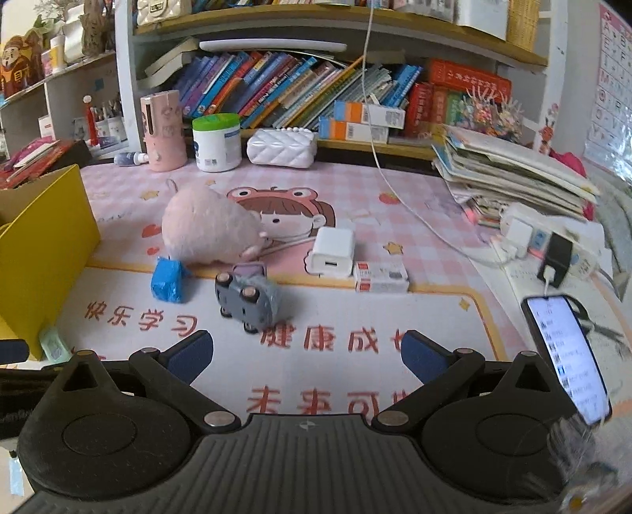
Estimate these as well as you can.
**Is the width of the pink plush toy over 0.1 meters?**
no

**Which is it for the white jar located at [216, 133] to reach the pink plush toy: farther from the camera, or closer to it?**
closer

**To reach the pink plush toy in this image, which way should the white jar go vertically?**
down

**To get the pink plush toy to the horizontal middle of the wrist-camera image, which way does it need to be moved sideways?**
right

